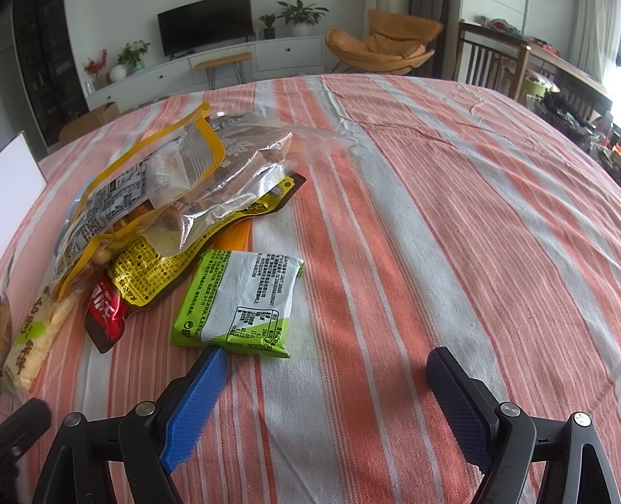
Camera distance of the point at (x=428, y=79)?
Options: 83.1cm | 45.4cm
45.4cm
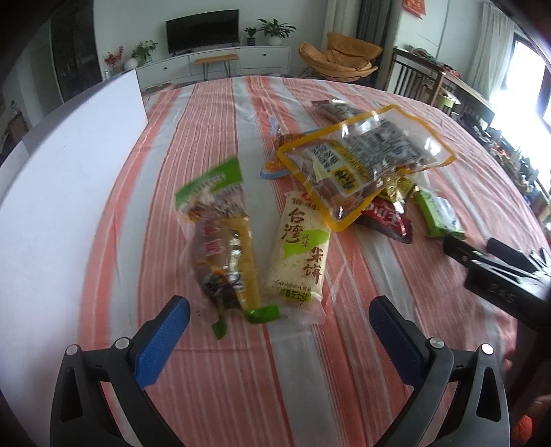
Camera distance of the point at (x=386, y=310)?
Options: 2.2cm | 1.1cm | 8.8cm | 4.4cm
8.8cm
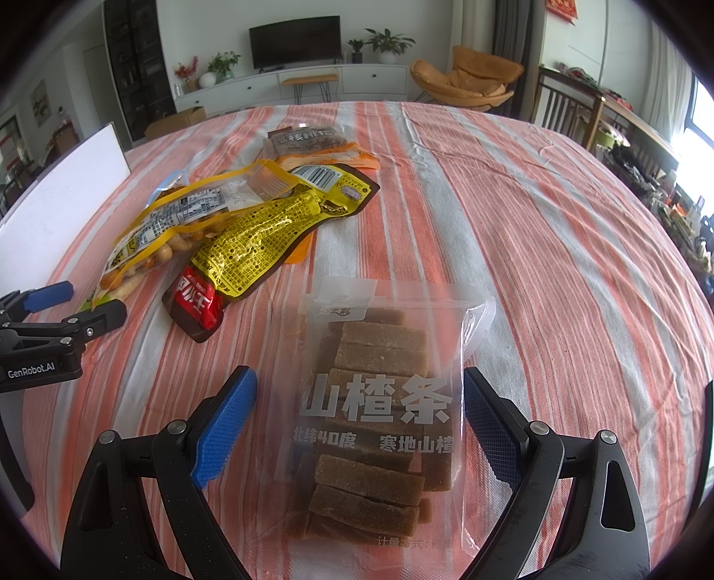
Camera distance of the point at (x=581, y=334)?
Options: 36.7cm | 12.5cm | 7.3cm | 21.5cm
12.5cm
